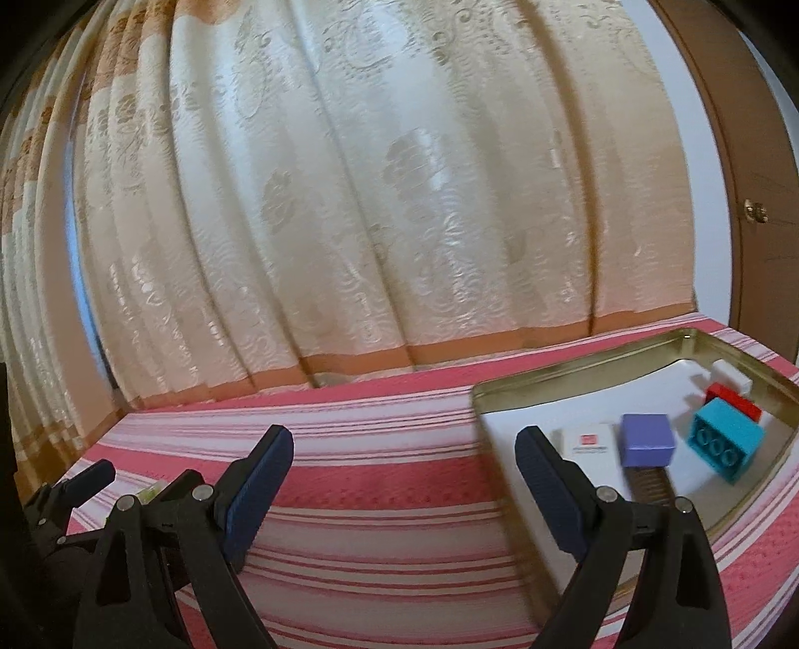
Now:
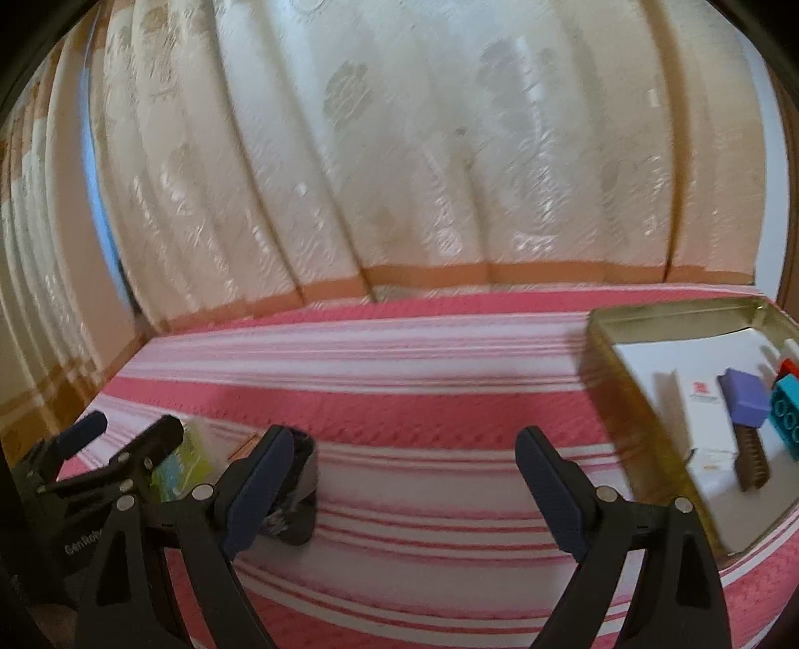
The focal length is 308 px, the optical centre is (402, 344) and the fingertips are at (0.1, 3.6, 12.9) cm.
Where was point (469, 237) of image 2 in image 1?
[386, 326]
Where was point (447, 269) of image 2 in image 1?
[370, 356]
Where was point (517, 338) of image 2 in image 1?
[427, 413]
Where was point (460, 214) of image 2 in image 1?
[376, 306]
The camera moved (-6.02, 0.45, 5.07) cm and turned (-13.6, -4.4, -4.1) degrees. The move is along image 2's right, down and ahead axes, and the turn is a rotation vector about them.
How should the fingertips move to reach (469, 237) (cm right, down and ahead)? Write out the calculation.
Same point in image 1: (386, 326)
Lens distortion: too large to triangulate
Estimated depth ≈ 32.9 cm
Right of the camera ≈ 7.6 cm
Down from the camera ≈ -12.1 cm
From the fingertips = (right, down, depth) - fingertips = (7.6, -12.1, 32.9) - (0.1, 3.6, 12.9) = (7.5, -15.7, 20.0) cm
Between the fingers? no
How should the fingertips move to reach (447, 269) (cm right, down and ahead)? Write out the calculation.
Same point in image 1: (370, 356)
Lens distortion: small
With the camera's turn undone = (370, 356) rotated by (13.6, 4.4, 4.1) degrees = (395, 281)
Disparity in x = 395 - 447 = -52 px
Pixels from centre = 395 - 402 = -7 px
Depth = (focal length * move right - pixels from centre * move ahead) / disparity = (308 * (-6.02) - (-7) * 5.07) / (-52) = (-1854.16 - (-35.49)) / (-52) = -1818.67 / (-52) = 35.0 cm
Right of the camera ≈ 5.2 cm
Down from the camera ≈ -8.6 cm
From the fingertips = (right, down, depth) - fingertips = (5.2, -8.6, 35.0) - (0.1, 3.6, 12.9) = (5.1, -12.2, 22.1) cm
Between the fingers? no
